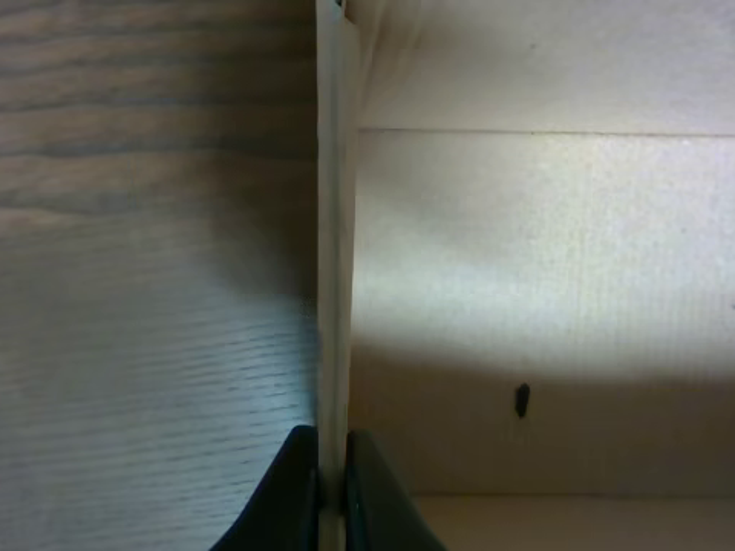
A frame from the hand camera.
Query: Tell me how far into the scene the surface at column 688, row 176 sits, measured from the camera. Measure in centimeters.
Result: 17.6 cm.
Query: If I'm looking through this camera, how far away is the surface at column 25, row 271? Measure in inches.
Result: 6.4 in.
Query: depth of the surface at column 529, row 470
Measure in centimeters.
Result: 18.6 cm.
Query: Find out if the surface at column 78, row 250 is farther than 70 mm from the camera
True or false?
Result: True.
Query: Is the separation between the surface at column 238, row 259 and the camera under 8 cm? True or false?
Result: False.
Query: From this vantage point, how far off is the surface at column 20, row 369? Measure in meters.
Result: 0.166 m.
